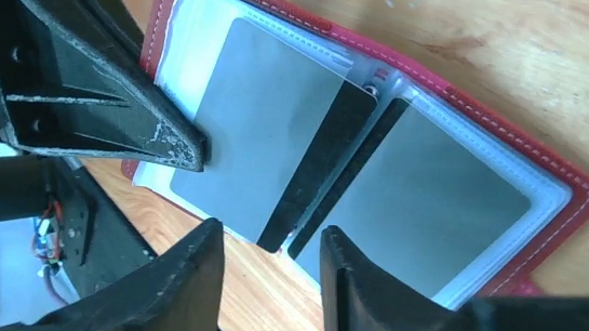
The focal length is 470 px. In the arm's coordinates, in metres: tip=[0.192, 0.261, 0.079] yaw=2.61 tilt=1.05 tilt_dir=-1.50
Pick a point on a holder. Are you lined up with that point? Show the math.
Holder: at (581, 197)
Going straight down, the gripper lands at: (333, 217)
Error right in the image ≈ 0.074 m
Error up in the image ≈ 0.011 m
Image right, in the arm's axes = (cos(yaw), sin(yaw)) = (cos(2.61), sin(2.61)) = (-0.862, 0.507)
Image up, in the arm's axes = (-sin(yaw), cos(yaw)) = (-0.507, -0.862)
Move = error right × image right + error up × image up = 0.074 × (-0.862, 0.507) + 0.011 × (-0.507, -0.862) = (-0.069, 0.028) m
Goal = tip + move = (0.192, 0.261) + (-0.069, 0.028) = (0.123, 0.289) m
Distance to move = √((-0.069)² + 0.028²) = 0.074 m
Lined up (within 0.02 m)? 0.074 ≥ 0.02, so no
